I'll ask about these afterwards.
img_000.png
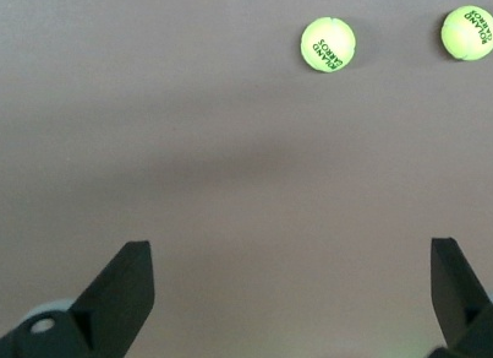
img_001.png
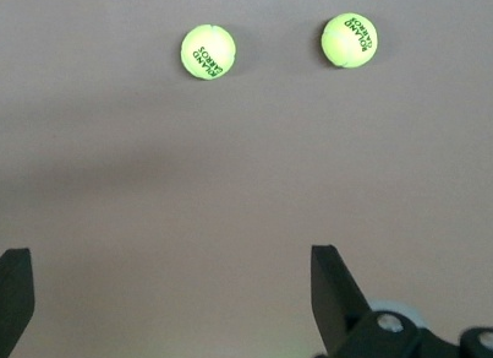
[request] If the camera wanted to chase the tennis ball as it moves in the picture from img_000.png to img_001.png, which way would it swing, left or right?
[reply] Left.
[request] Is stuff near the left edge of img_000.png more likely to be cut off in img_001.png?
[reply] Yes.
